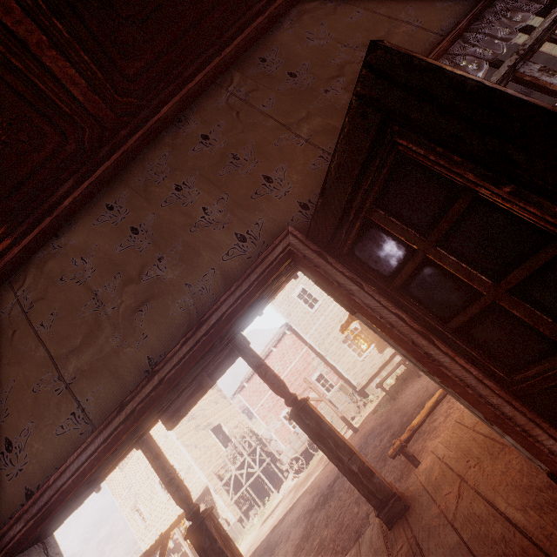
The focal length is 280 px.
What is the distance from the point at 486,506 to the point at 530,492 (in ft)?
1.33

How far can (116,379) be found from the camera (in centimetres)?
168

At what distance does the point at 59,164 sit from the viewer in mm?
2029

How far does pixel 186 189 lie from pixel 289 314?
1606 cm

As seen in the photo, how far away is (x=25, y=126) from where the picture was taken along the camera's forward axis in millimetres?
1771

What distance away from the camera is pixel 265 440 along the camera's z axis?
74.6 ft

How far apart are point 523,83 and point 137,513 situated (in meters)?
34.0

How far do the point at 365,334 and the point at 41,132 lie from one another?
52.8ft

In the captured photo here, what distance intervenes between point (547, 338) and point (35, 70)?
123 inches

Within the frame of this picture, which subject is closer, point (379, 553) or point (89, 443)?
point (89, 443)

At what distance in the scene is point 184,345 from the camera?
1.54 metres

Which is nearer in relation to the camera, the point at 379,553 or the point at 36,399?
the point at 36,399

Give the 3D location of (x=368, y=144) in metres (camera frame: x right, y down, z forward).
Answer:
(0.36, -0.53, 1.10)

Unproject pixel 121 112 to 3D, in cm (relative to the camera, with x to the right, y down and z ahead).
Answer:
(-119, -126, 211)

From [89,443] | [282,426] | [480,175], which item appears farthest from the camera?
[282,426]

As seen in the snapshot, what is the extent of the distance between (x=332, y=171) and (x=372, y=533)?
4.37 m

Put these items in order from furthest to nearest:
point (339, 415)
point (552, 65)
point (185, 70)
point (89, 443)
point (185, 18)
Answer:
point (552, 65) > point (339, 415) > point (185, 70) > point (185, 18) > point (89, 443)

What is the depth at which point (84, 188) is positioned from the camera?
6.82 ft

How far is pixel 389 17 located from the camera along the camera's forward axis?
2.11 metres

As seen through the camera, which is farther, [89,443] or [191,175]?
[191,175]

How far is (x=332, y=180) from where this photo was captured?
4.26ft

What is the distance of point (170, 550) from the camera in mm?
22375

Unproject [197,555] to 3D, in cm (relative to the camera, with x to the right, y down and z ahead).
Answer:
(-576, 1961, 1970)
